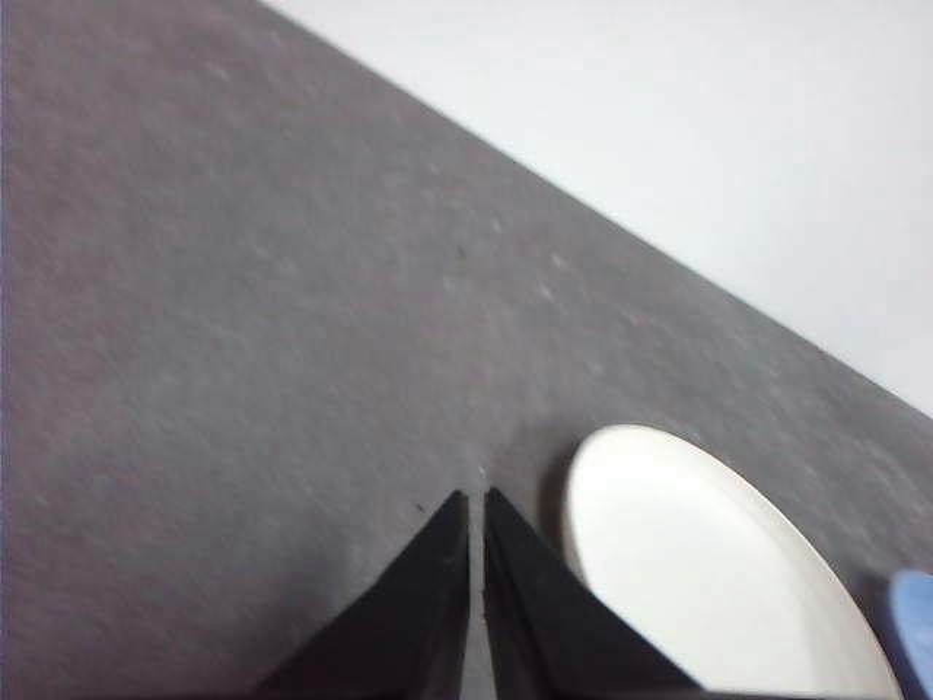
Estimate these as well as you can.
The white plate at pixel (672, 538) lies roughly 0.266 m from the fingertips.
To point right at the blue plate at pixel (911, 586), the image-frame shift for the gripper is down.
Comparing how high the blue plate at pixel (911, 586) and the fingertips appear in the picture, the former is lower.
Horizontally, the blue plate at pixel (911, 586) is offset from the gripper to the right.
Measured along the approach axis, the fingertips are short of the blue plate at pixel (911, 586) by 0.252 m.
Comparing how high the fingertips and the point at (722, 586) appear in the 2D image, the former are higher.
